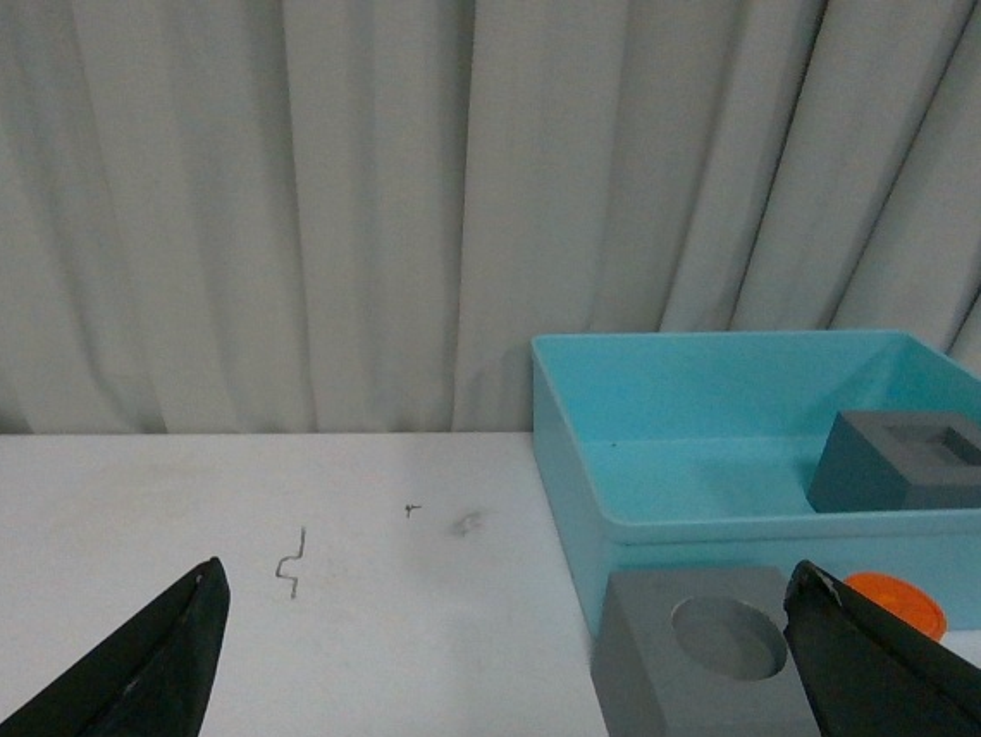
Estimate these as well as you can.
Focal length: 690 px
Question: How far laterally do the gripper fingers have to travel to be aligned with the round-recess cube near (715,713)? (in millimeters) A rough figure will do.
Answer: right: 109 millimeters

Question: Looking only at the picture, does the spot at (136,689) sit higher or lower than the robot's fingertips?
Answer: lower

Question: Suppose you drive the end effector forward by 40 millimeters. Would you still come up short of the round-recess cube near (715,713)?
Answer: yes

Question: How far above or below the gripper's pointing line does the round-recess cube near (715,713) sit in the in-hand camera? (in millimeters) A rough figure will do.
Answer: down: 176 millimeters

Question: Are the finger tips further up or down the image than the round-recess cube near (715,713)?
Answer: up

